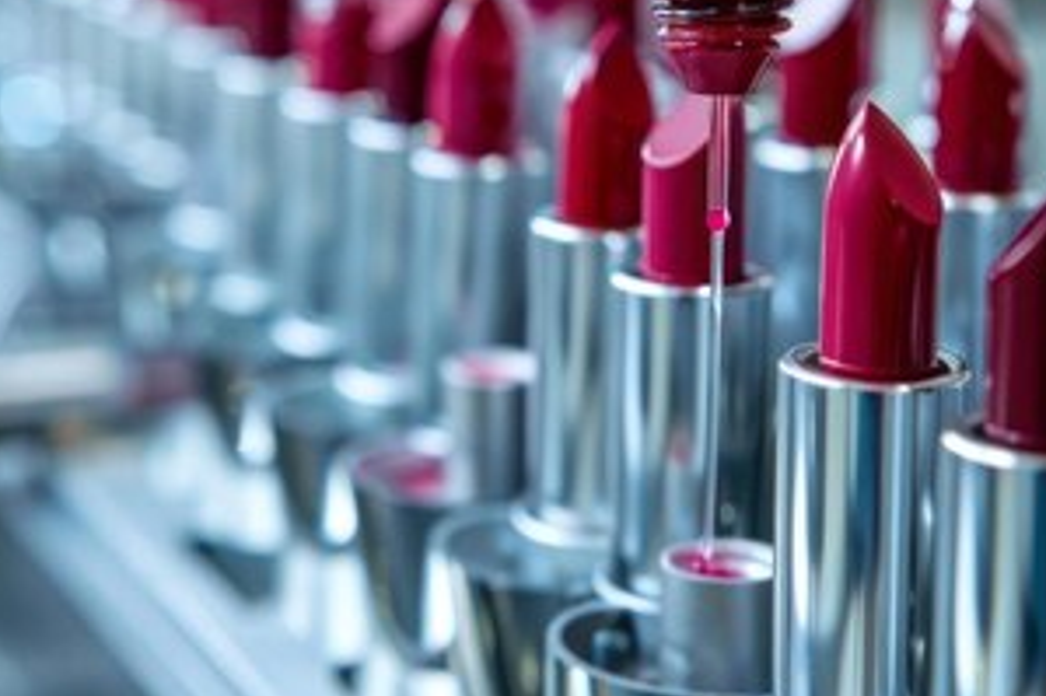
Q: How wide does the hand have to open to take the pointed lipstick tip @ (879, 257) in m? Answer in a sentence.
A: Width-wise, the pointed lipstick tip @ (879, 257) comes in at 0.01 metres.
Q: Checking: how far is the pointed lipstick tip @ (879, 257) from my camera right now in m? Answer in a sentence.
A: The estimated depth of the pointed lipstick tip @ (879, 257) from the camera is 0.34 metres.
